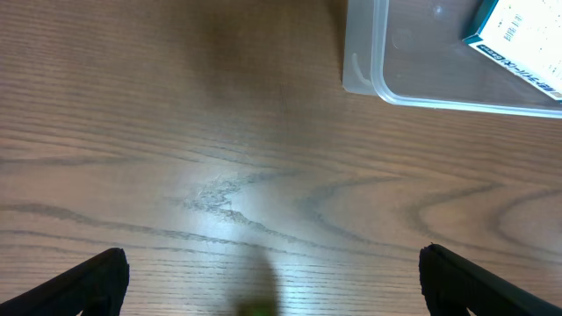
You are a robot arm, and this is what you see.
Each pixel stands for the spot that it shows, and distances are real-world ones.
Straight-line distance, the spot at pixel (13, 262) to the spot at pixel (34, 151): four inches.
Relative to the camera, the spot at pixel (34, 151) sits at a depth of ten inches.
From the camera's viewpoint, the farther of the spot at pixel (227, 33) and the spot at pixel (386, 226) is the spot at pixel (386, 226).
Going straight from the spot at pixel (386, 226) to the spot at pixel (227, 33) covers ten inches.
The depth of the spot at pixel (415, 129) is eleven inches.
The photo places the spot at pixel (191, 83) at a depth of ten inches.
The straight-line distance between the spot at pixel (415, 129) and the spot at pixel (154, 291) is twelve inches.
